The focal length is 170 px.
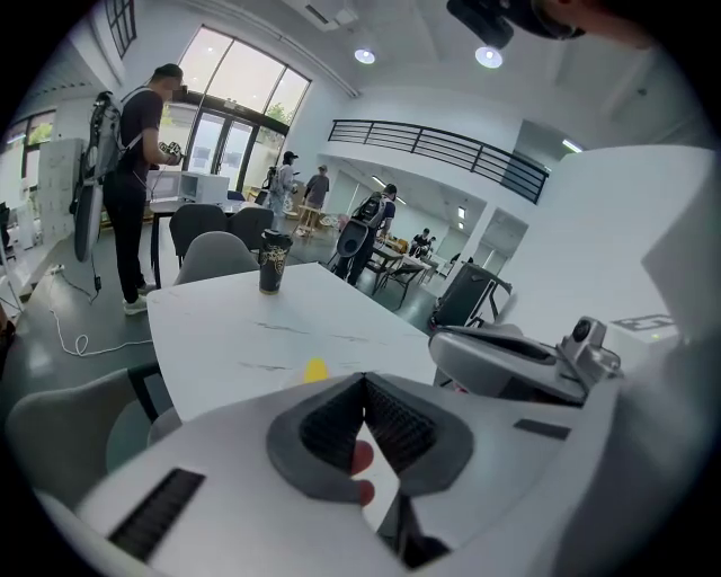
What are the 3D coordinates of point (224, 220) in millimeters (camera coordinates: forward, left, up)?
(1022, 1028, 502)

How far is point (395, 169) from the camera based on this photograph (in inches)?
151.24

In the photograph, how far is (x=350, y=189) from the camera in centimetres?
567.4

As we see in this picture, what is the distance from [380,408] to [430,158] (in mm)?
4598

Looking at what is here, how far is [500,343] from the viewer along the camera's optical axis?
93mm

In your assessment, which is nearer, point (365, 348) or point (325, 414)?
point (325, 414)

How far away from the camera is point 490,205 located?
108.47 inches

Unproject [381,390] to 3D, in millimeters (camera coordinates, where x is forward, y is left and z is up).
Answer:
(82, -10, -55)

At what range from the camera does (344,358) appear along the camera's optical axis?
16.12 inches

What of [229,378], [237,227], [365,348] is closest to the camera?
[229,378]

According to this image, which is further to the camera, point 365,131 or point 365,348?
point 365,131

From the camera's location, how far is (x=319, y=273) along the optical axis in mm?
768

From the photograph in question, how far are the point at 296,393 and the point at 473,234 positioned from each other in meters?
3.915

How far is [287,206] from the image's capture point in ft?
11.738

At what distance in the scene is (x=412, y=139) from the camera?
3319 millimetres

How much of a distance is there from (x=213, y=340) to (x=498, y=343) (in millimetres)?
468

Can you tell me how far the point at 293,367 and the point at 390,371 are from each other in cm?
24.8

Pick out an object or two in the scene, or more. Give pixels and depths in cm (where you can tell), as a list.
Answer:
- cup (273,260): 43.9 cm
- corn cob (316,369)
